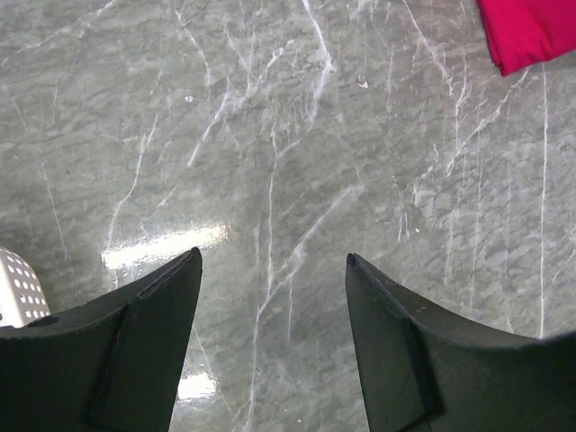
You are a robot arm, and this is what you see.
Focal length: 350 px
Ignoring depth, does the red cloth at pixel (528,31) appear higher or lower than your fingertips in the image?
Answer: higher
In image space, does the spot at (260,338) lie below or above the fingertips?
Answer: below
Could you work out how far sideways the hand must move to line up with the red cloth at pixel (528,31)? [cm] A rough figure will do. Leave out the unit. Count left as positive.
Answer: -27
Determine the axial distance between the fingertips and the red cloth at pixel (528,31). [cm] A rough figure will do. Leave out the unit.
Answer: 33
